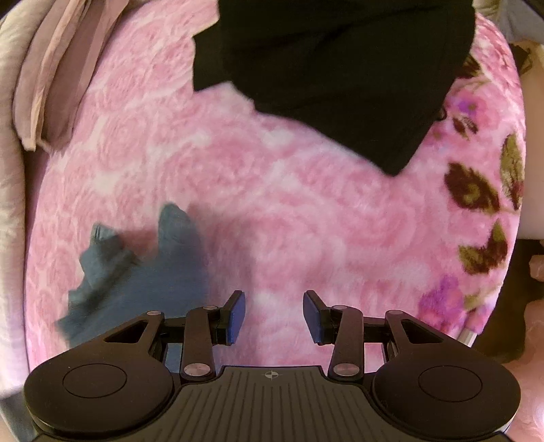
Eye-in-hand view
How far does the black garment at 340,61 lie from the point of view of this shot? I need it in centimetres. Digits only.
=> 15.5
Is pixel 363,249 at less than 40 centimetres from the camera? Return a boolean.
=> True
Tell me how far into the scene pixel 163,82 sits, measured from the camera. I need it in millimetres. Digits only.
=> 299
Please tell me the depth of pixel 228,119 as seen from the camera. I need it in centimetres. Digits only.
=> 25.7
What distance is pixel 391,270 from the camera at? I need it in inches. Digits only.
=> 7.6
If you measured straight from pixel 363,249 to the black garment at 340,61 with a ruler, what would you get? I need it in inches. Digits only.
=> 6.0
